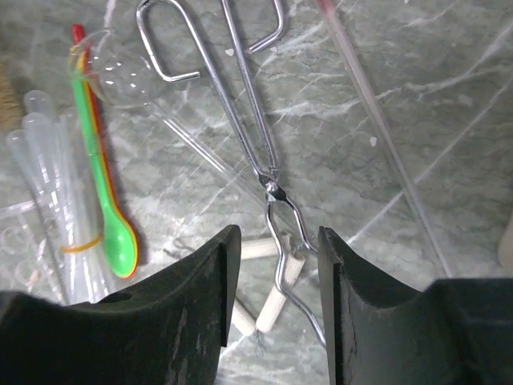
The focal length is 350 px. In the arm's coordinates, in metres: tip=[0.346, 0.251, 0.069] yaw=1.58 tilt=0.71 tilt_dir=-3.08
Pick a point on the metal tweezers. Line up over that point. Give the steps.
Metal tweezers: at (268, 176)
Spot straight below the gripper: (287, 207)
Error right in the picture ≈ -0.012 m
Error up in the picture ≈ 0.018 m
Picture right, in the arm's axes = (cos(yaw), sin(yaw)) = (cos(1.58), sin(1.58)) = (-0.009, 1.000)
Picture up, in the arm's axes = (-sin(yaw), cos(yaw)) = (-1.000, -0.009)
Move = error right · picture right + error up · picture up = -0.012 · (-0.009, 1.000) + 0.018 · (-1.000, -0.009) = (-0.018, -0.012) m
New position = tip + move = (0.346, 0.251) + (-0.018, -0.012) = (0.328, 0.239) m
Distance to move = √((-0.018)² + (-0.012)²) = 0.022 m
Lined up before moving (within 0.02 m)? 0.022 ≥ 0.02, so no
